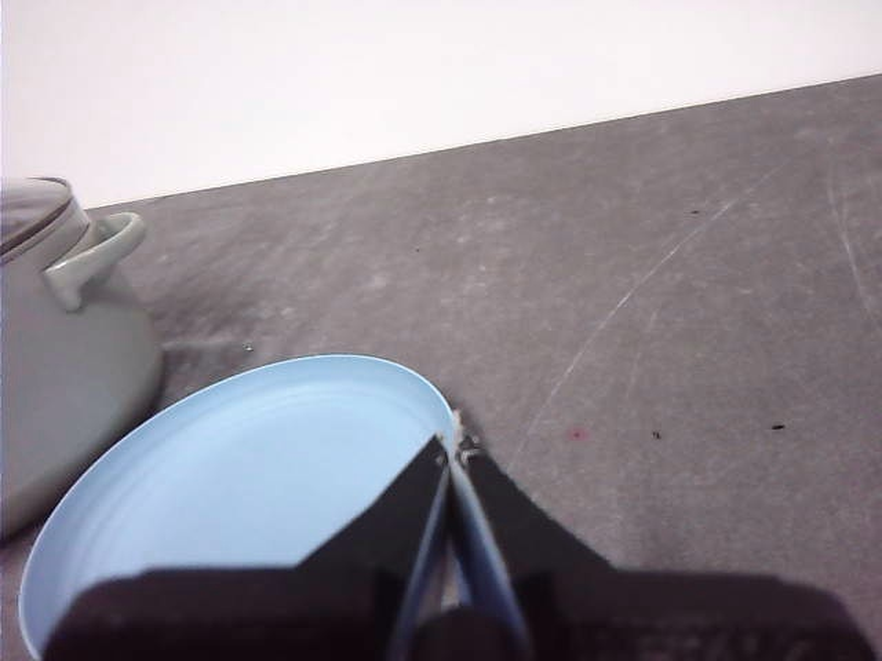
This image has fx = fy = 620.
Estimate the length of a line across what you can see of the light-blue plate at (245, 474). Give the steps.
Real span ≈ 20.0 cm
Opposite edges: (30, 555), (446, 403)
Apparent span = √((446 − 30)² + (555 − 403)²) = 443 px
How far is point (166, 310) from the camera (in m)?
0.54
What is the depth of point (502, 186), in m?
0.62
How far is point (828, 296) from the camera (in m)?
0.36
